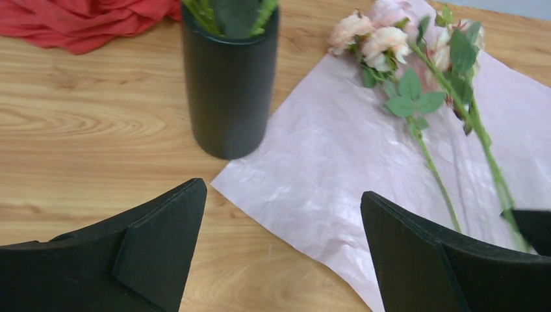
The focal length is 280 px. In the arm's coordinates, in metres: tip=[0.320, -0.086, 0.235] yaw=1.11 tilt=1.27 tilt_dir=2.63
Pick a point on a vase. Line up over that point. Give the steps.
Vase: pixel (228, 64)
Where the gripper would land: (249, 239)
Gap right in the picture ≈ -0.036 m
Gap up in the picture ≈ 0.102 m
Picture right, in the arm's axes = (cos(yaw), sin(yaw)) = (cos(1.11), sin(1.11)) = (0.445, 0.896)
Picture up, in the arm's axes = (-sin(yaw), cos(yaw)) = (-0.896, 0.445)
Move = gap right · picture right + gap up · picture up = -0.036 · (0.445, 0.896) + 0.102 · (-0.896, 0.445) = (-0.107, 0.013) m
New position = tip + move = (0.320, -0.086) + (-0.107, 0.013) = (0.213, -0.073) m
Length of the move = √((-0.107)² + 0.013²) = 0.108 m
Lined up already (within 0.02 m)? 0.108 ≥ 0.02, so no
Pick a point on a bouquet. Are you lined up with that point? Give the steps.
Bouquet: pixel (379, 36)
Where the gripper would land: (249, 239)
Gap right in the picture ≈ 0.172 m
Gap up in the picture ≈ 0.296 m
Picture right, in the arm's axes = (cos(yaw), sin(yaw)) = (cos(1.11), sin(1.11)) = (0.445, 0.896)
Picture up, in the arm's axes = (-sin(yaw), cos(yaw)) = (-0.896, 0.445)
Move = gap right · picture right + gap up · picture up = 0.172 · (0.445, 0.896) + 0.296 · (-0.896, 0.445) = (-0.189, 0.286) m
New position = tip + move = (0.320, -0.086) + (-0.189, 0.286) = (0.131, 0.200) m
Length of the move = √((-0.189)² + 0.286²) = 0.343 m
Lined up (within 0.02 m)? 0.343 ≥ 0.02, so no
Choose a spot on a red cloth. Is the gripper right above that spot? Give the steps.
Red cloth: pixel (75, 25)
Where the gripper would land: (249, 239)
Gap right in the picture ≈ -0.240 m
Gap up in the picture ≈ 0.245 m
Picture right, in the arm's axes = (cos(yaw), sin(yaw)) = (cos(1.11), sin(1.11)) = (0.445, 0.896)
Picture up, in the arm's axes = (-sin(yaw), cos(yaw)) = (-0.896, 0.445)
Move = gap right · picture right + gap up · picture up = -0.240 · (0.445, 0.896) + 0.245 · (-0.896, 0.445) = (-0.326, -0.106) m
New position = tip + move = (0.320, -0.086) + (-0.326, -0.106) = (-0.006, -0.192) m
Length of the move = √((-0.326)² + (-0.106)²) = 0.343 m
Lined up (within 0.02 m)? 0.343 ≥ 0.02, so no
